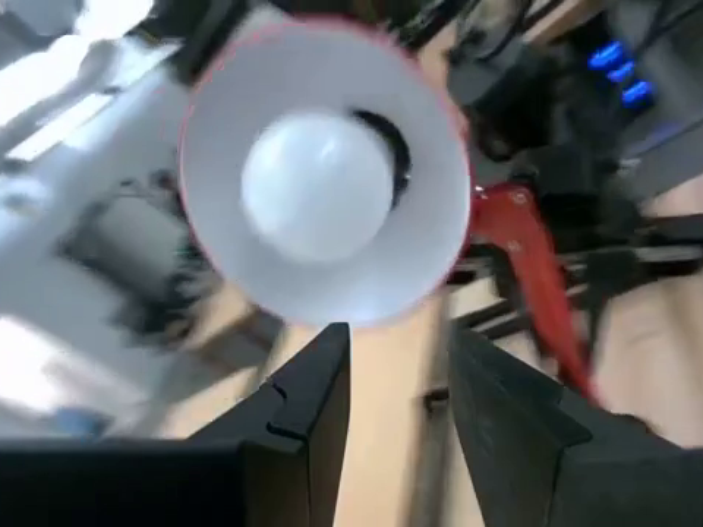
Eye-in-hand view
Question: In this picture, how far from the camera is the spot at pixel (3, 136)? Answer in meters.
Answer: The spot at pixel (3, 136) has a depth from the camera of 3.78 m.

Question: What's the 3D distance the spot at pixel (538, 467) to the spot at pixel (110, 129)? Answer in meters.
Answer: The estimated distance from the spot at pixel (110, 129) to the spot at pixel (538, 467) is 4.94 m.

Question: At what distance from the camera does the spot at pixel (538, 467) appear? Answer in meters.
Answer: Along the camera's viewing axis, the spot at pixel (538, 467) is 0.06 m out.

Question: Would you say the spot at pixel (3, 305) lies more than 2.3 m from where the camera is? Reply YES or NO.
Answer: YES

Question: Give me the range from the camera to the spot at pixel (31, 352). Answer in meters.
Answer: From the viewpoint of this photo, the spot at pixel (31, 352) is 3.94 m away.

